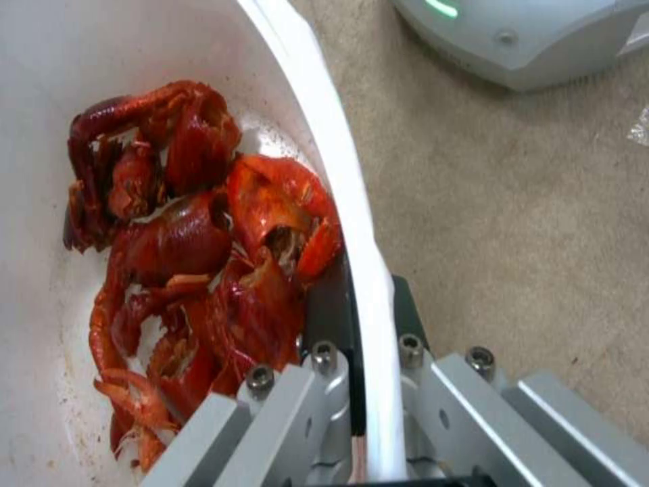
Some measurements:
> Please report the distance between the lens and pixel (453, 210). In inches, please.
The depth is 26.2 in.
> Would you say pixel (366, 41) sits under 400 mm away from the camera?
no
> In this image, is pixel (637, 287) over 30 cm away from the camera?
yes
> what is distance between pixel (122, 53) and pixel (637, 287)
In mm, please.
roughly 765 mm
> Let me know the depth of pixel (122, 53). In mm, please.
The depth is 180 mm.
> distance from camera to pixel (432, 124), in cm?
Estimated at 68.3 cm.
